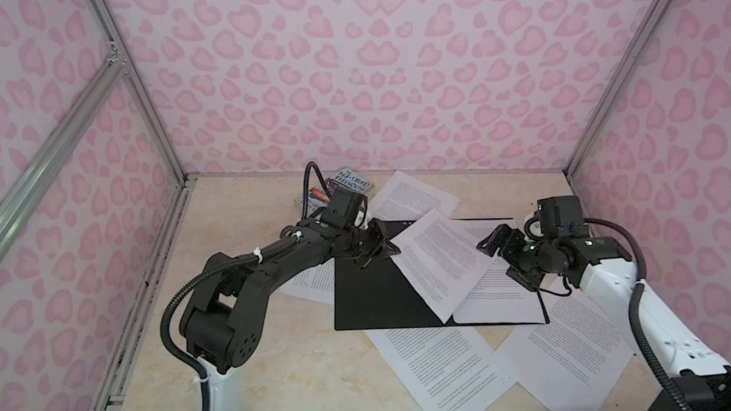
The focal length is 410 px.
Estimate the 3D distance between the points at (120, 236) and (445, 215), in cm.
83.1
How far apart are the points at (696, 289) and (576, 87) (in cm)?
54.0
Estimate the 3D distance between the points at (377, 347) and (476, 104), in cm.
67.4
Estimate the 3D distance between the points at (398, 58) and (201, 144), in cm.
60.6
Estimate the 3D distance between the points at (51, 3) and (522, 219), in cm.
117.0
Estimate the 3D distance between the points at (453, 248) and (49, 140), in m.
0.895
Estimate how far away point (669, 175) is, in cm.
90.3
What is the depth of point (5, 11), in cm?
66.8
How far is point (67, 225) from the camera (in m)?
0.807
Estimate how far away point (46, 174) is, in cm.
70.5
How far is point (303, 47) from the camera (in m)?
0.971
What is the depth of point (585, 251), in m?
0.584
